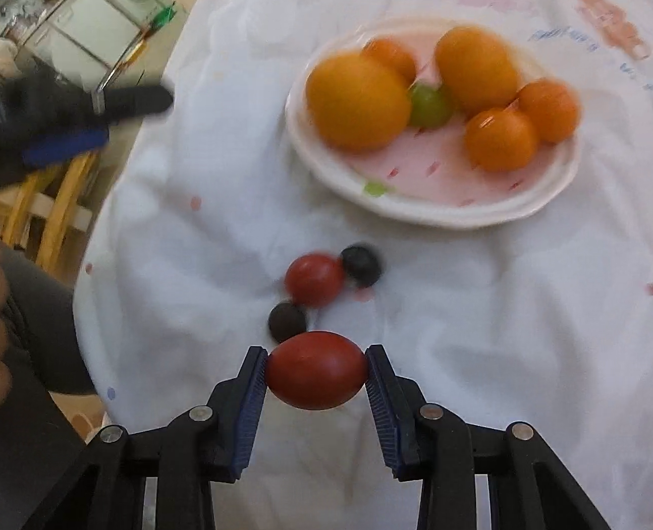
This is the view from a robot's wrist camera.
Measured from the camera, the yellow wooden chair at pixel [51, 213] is 39 in away.
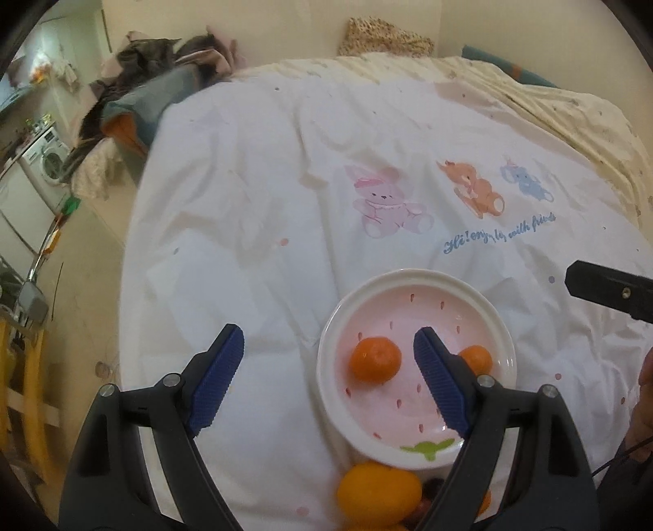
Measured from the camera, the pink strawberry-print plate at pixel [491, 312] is 9 in away.
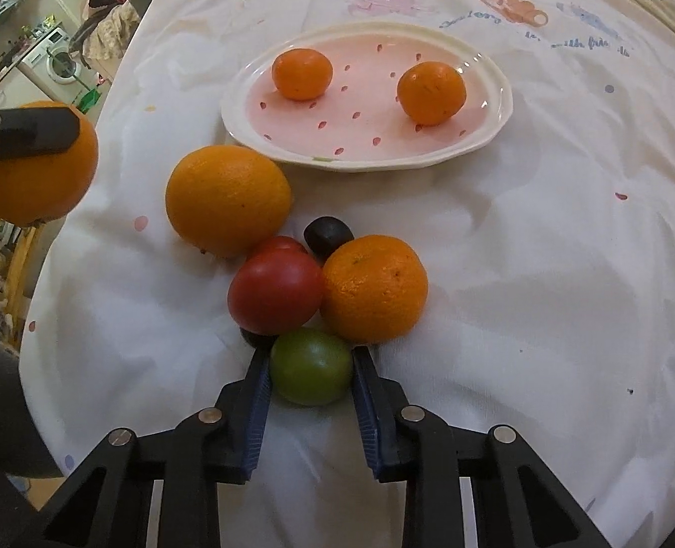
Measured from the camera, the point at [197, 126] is 8 in away.
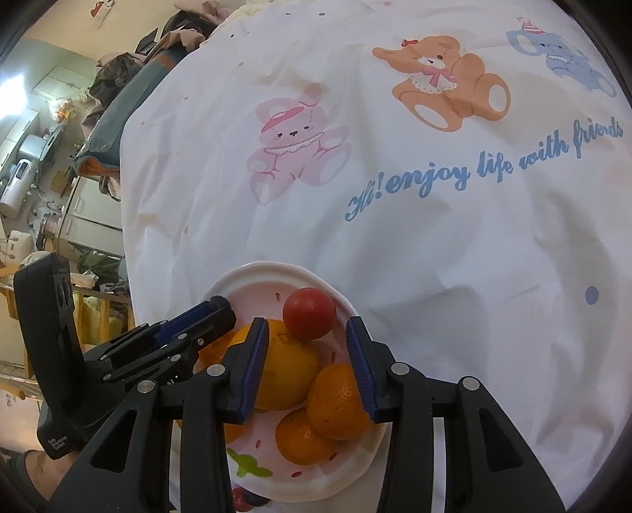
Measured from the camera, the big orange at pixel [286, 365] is 5 in away.
